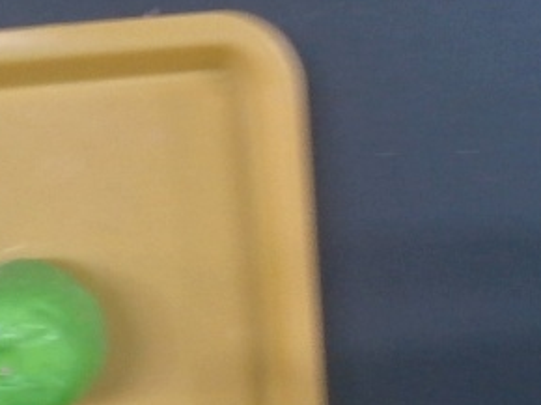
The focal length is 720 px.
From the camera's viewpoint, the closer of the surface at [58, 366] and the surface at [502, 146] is the surface at [58, 366].
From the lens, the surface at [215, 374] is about 364 mm away.
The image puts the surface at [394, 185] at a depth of 373 mm.
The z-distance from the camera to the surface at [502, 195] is 383 mm.
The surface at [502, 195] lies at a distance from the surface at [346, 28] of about 117 mm.
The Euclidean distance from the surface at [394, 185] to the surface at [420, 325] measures 75 mm.
